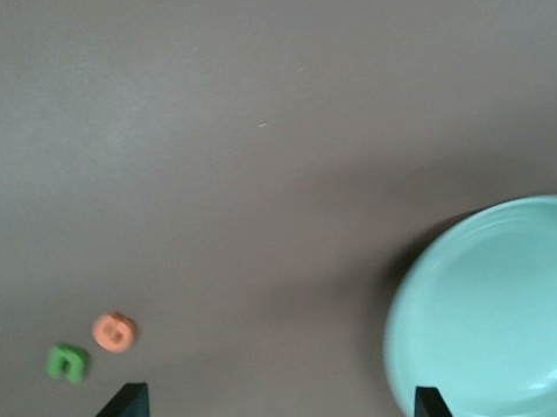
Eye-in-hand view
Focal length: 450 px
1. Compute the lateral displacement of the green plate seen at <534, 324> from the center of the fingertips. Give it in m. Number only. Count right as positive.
+0.173
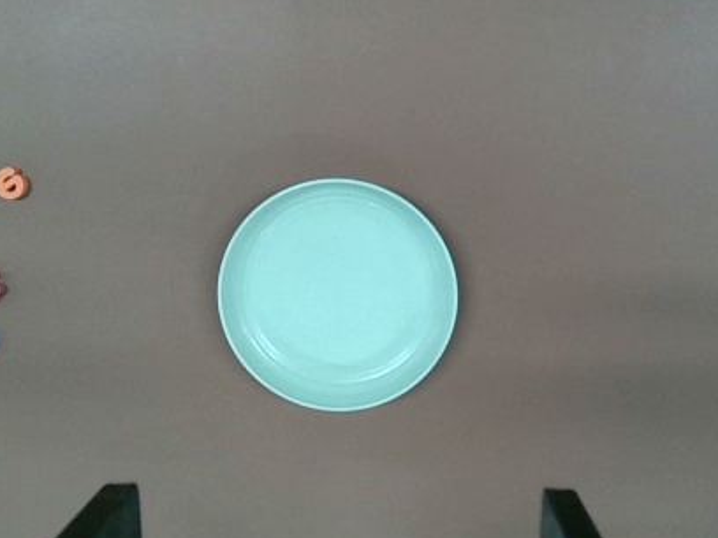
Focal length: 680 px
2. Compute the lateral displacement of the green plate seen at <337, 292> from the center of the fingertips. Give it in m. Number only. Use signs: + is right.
-0.032
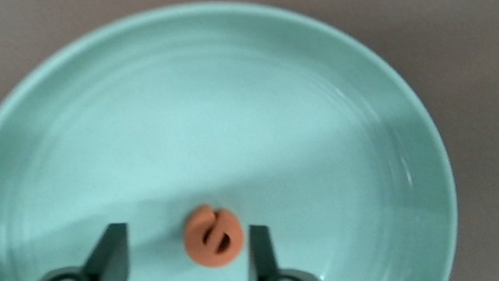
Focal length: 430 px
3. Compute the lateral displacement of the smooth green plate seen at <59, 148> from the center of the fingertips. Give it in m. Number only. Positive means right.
-0.051
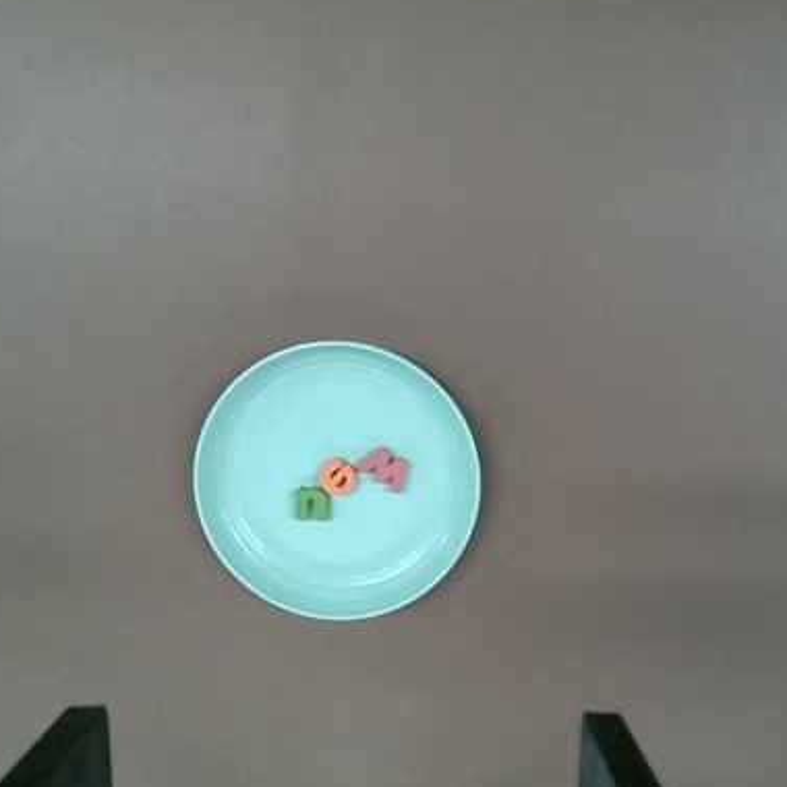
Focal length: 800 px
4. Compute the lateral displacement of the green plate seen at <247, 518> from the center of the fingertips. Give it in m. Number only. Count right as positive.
-0.099
